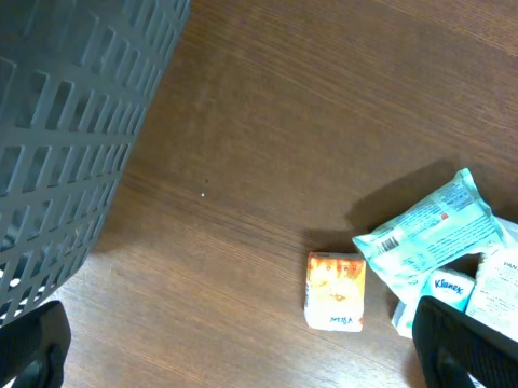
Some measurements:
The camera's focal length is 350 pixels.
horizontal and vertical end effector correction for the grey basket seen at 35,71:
Left by 10 cm, then up by 5 cm.
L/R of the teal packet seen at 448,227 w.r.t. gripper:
Right.
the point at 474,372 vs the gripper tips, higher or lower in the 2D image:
Lower.
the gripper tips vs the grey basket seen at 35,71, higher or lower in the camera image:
Lower.
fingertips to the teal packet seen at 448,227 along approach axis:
20 cm.
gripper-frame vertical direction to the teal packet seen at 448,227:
Down.
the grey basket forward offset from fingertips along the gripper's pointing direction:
10 cm.
